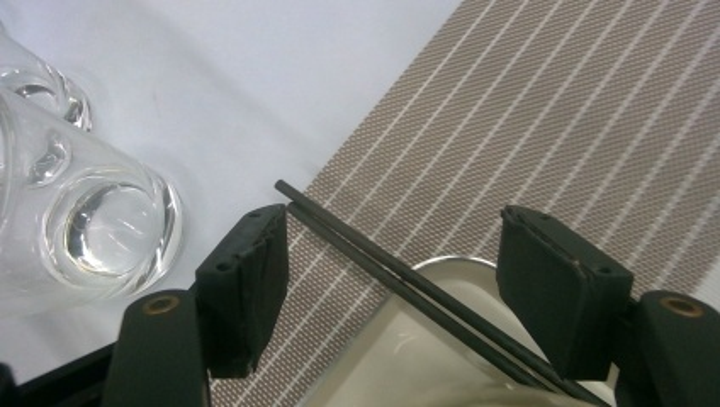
Camera distance of the chopsticks at (399, 280) in inches? A rough figure will do.
Answer: 6
How far are the chopsticks at (399, 280) and the placemat at (544, 109) from each other in inches? A rough figure will do.
Answer: 4
What distance separates the placemat at (544, 109) from the camera in inches? A rough figure will do.
Answer: 7
